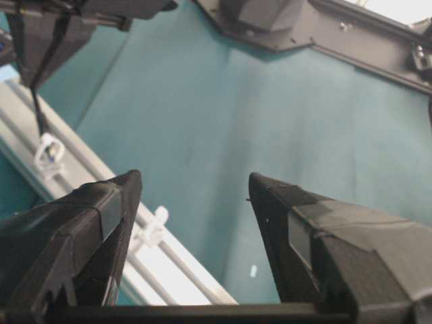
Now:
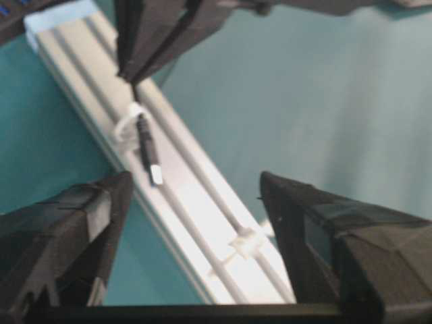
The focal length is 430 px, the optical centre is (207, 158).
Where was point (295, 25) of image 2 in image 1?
[185, 74]
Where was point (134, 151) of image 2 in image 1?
[54, 177]
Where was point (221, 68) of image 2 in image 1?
[125, 111]
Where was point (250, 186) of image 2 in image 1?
[155, 197]
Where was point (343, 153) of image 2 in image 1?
[231, 165]
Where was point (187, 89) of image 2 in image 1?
[98, 129]
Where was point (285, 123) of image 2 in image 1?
[181, 148]
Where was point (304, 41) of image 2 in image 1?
[192, 85]
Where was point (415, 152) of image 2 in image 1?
[290, 158]
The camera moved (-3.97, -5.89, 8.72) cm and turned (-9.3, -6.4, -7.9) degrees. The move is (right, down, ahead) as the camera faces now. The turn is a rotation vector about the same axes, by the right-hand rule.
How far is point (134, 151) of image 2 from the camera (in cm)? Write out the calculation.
Match in image 1: (54, 177)
Lens distortion: small
Without the rotation = (54, 177) rotated by (9.3, 6.4, 7.9) degrees = (109, 90)
Shift in y = 90 - 151 = -61 px
Pixels from centre = 90 - 158 = -68 px
Depth = (focal length * move down - pixels from centre * move ahead) / shift = (430 * (-5.89) - (-68) * 8.72) / (-61) = (-2532.7 - (-592.96)) / (-61) = -1939.74 / (-61) = 31.8 cm
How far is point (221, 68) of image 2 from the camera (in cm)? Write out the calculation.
Match in image 1: (125, 111)
Lens distortion: small
Without the rotation = (125, 111) rotated by (9.3, 6.4, 7.9) degrees = (184, 32)
Shift in x = 184 - 221 = -37 px
Pixels from centre = 184 - 207 = -23 px
Depth = (focal length * move right - pixels from centre * move ahead) / shift = (430 * (-3.97) - (-23) * 8.72) / (-37) = (-1707.1 - (-200.56)) / (-37) = -1506.54 / (-37) = 40.7 cm
